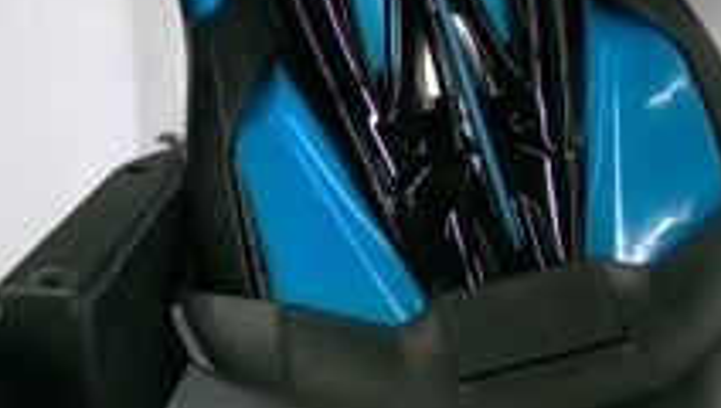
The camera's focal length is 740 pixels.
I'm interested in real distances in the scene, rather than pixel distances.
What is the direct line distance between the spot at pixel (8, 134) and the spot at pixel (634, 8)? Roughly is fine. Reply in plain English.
Somewhere around 96 mm.

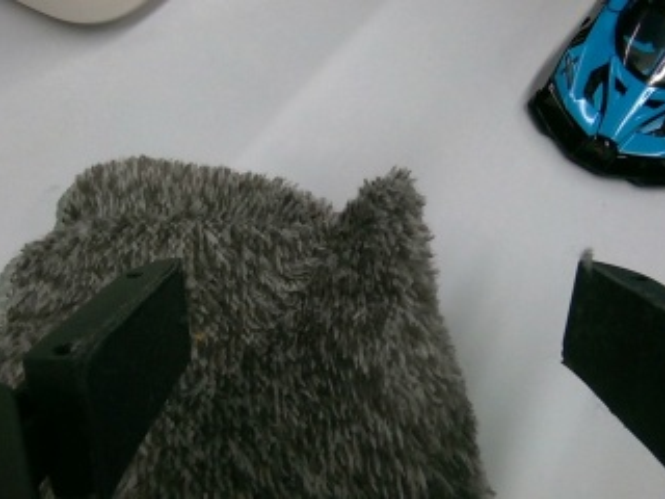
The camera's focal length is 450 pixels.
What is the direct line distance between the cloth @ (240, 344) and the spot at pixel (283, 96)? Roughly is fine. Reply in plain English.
Somewhere around 120 mm.

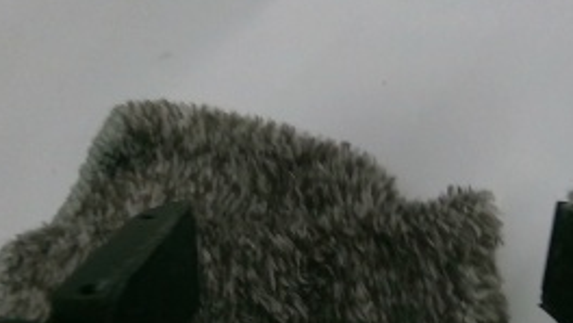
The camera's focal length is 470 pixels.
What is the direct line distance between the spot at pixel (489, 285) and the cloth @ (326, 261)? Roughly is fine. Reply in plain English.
Somewhere around 39 mm.

